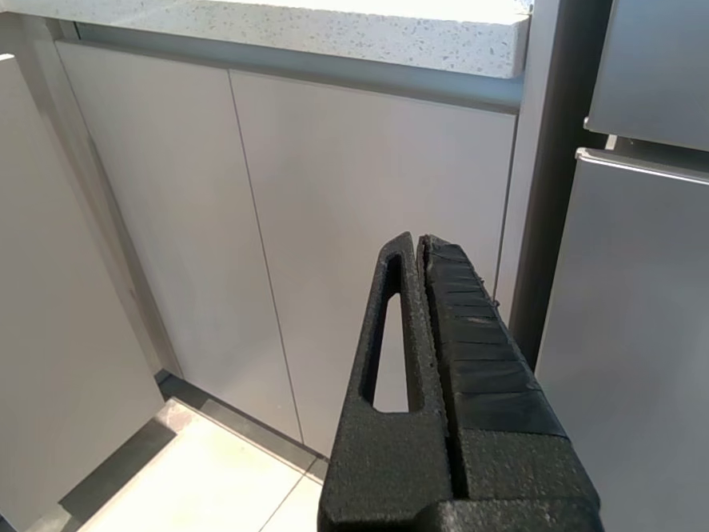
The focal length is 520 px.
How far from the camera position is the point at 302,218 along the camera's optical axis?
1.973 feet

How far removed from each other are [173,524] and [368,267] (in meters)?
0.689

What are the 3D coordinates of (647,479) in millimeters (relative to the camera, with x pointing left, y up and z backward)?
(-241, -176, -400)

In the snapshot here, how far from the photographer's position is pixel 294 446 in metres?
1.025

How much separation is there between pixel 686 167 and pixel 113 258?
843 millimetres

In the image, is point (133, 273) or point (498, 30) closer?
point (498, 30)

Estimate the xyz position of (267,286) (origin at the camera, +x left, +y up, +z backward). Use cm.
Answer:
(12.3, -2.8, -71.7)

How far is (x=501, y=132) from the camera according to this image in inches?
16.41

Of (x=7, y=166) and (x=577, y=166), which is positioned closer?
(x=577, y=166)

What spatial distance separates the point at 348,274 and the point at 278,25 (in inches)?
11.06

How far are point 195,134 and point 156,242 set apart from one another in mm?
260

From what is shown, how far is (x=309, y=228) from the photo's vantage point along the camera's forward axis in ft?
1.979

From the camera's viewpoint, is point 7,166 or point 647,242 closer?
point 647,242

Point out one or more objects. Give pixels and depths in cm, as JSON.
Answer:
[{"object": "cabinet doors", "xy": [314, 245], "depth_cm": 61.5}]

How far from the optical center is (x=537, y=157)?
16.38 inches

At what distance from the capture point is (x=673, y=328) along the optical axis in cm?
32.9

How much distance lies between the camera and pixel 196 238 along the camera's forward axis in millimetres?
748

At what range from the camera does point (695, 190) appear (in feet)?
0.933
